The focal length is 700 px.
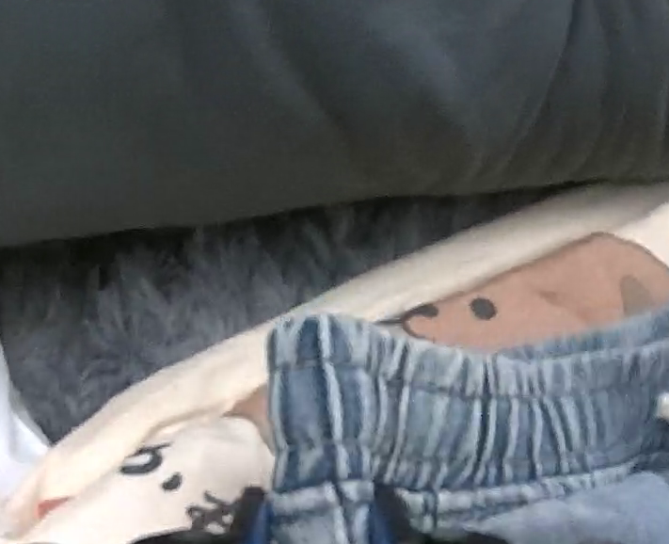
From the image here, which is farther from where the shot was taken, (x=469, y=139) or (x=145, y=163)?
(x=469, y=139)

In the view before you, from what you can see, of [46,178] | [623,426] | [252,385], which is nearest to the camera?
[623,426]

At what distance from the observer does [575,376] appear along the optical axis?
0.546 feet

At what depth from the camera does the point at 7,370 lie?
21.7cm

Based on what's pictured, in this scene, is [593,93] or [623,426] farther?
[593,93]

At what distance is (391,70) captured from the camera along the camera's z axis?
0.21m

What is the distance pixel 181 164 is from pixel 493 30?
0.11 metres

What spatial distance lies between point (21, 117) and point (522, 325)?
0.662ft

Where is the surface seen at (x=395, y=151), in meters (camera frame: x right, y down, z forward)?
(0.021, -0.041, 0.236)

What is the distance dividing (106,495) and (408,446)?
9.8cm

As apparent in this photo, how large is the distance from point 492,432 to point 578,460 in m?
0.03

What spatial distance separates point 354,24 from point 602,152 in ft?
0.48

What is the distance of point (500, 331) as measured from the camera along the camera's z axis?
0.897 ft

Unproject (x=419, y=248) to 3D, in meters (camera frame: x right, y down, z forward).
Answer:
(0.035, -0.010, 0.287)

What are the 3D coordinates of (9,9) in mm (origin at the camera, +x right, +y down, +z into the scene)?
(-81, -67, 154)

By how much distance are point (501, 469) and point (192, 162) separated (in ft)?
0.42

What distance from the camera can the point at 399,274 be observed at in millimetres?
278

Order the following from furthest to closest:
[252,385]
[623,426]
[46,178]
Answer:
[252,385]
[46,178]
[623,426]

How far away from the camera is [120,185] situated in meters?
0.21

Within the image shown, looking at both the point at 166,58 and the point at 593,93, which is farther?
the point at 593,93

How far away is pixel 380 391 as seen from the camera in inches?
6.06

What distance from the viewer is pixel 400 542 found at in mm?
105

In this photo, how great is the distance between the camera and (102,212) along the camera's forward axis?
0.22 metres
